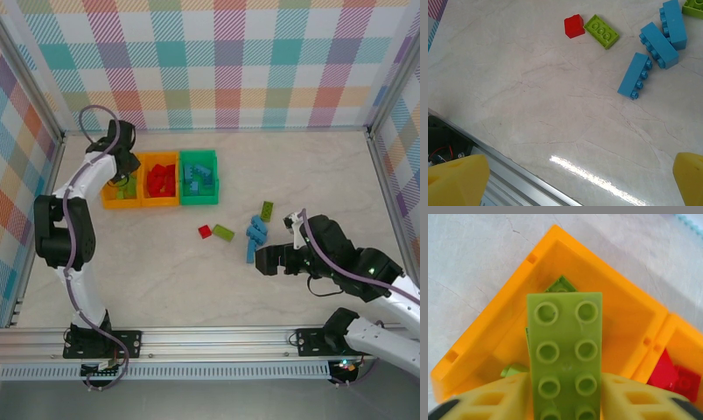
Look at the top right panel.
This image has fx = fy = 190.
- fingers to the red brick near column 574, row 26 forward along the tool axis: 29 centimeters
